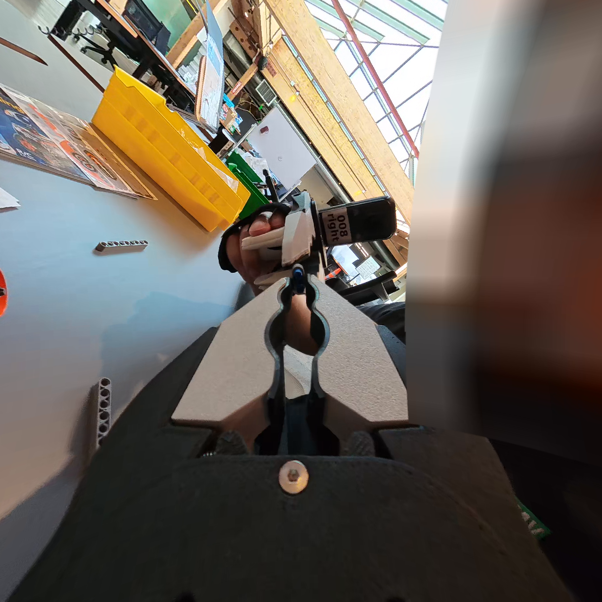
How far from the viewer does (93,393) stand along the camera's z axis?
0.173 m

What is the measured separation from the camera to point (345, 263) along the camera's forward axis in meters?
4.660

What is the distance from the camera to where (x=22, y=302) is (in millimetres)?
176

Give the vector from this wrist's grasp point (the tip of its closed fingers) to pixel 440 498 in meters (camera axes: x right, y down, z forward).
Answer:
(0.026, 0.051, -0.106)

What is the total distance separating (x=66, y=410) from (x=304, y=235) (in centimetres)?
18.8

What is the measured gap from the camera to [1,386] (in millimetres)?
140

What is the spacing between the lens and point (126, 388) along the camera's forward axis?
0.193 metres

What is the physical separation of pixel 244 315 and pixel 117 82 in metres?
0.565

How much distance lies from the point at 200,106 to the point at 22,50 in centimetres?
82.4

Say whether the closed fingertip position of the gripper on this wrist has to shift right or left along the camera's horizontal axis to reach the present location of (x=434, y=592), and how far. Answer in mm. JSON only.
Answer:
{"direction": "right", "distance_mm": 20}

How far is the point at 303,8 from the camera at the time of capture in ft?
15.189

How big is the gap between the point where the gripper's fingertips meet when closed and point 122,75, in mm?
563

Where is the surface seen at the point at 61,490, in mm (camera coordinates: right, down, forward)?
(-125, 100, 132)

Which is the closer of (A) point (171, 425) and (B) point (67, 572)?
(B) point (67, 572)

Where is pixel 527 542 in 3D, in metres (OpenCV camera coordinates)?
(0.040, 0.043, 0.045)

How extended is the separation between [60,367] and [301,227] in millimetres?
188

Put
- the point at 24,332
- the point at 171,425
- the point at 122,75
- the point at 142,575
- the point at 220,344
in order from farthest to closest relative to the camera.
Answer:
1. the point at 122,75
2. the point at 24,332
3. the point at 220,344
4. the point at 171,425
5. the point at 142,575

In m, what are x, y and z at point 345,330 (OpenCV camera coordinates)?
(0.017, 0.011, 0.094)

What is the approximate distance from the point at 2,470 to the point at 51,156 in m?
0.346

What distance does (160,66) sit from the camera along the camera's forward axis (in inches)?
139.40

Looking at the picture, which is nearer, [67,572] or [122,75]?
[67,572]

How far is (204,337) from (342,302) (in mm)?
57

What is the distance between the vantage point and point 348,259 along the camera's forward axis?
183.80 inches

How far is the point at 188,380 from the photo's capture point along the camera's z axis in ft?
0.245

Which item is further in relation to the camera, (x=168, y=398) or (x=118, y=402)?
(x=118, y=402)

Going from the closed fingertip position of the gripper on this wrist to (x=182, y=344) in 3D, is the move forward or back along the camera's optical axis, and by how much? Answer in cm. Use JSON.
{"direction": "forward", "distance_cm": 11.8}

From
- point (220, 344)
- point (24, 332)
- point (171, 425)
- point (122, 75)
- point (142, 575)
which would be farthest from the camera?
point (122, 75)
